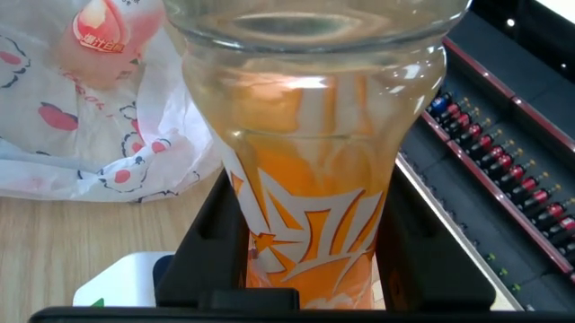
Report the point-to-point distance between the point at 349,190 and the point at 168,136. [centimeters] No need to be exact. Answer in JSON.
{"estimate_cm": 20}

Less than 3.6 cm between the lens and the point at 349,190? Answer in JSON.
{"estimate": false}

How far back from the lens is the point at 124,167 (centimeters)? No need to be exact. Answer in JSON.
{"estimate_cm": 21}

I want to know how far the point at 167,231 is from the point at 64,67. [centimeters] No need to be exact. Answer in JSON.
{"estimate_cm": 18}

